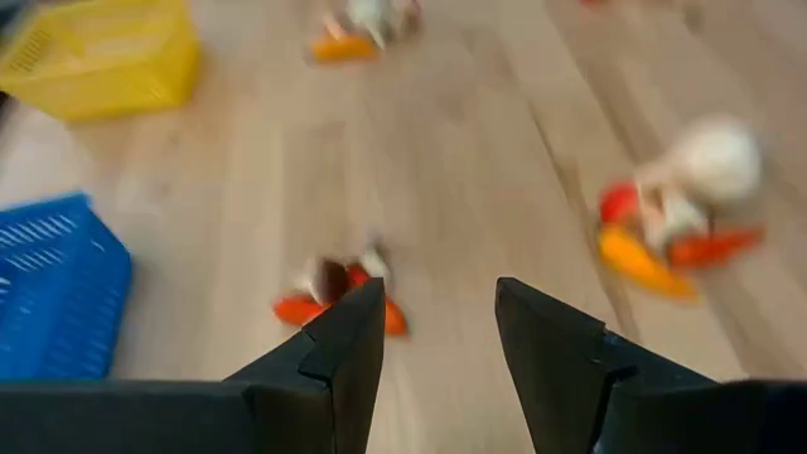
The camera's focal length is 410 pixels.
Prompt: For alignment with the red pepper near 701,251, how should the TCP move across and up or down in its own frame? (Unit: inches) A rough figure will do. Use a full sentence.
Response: The sideways and vertical offset from the gripper's axis to the red pepper near 701,251 is 6 in right and 1 in down.

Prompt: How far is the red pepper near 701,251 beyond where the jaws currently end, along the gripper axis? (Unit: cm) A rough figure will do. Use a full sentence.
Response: The forward offset of the red pepper near 701,251 from the gripper's fingertips along the tool axis is 10 cm.

